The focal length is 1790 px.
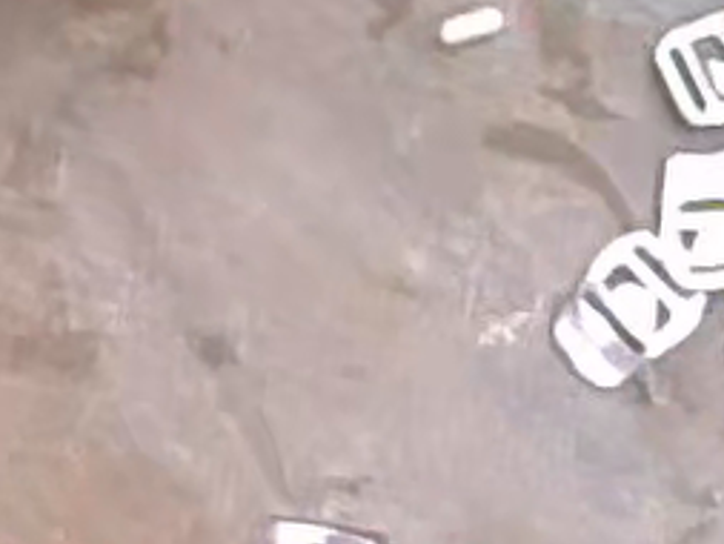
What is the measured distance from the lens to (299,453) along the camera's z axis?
0.48 metres

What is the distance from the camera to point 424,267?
0.48m

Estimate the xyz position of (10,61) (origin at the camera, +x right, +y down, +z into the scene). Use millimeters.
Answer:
(-99, -60, 519)

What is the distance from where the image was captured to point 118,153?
0.51 metres

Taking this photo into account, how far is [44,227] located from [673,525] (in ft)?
0.63

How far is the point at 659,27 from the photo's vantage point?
47.8 centimetres

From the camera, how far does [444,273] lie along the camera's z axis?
48.4 centimetres

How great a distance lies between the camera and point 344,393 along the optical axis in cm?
48.5

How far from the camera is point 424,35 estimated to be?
0.49 metres

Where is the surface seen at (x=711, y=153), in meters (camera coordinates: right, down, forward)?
(0.093, -0.032, 0.472)

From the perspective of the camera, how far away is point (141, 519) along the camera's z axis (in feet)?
1.63

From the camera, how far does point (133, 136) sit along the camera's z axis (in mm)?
509

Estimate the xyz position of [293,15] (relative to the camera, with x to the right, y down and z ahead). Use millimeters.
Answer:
(-19, -72, 503)

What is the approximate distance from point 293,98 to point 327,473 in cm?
10.4

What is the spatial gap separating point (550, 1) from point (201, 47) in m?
0.10
